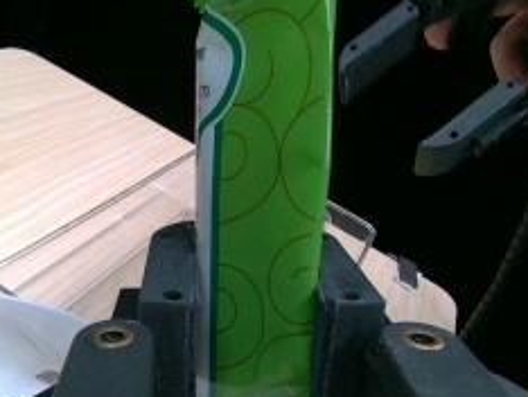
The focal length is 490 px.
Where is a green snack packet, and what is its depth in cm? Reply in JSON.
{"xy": [265, 34], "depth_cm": 8.0}
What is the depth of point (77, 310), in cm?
33.4
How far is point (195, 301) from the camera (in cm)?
8.8
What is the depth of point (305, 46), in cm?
8.0
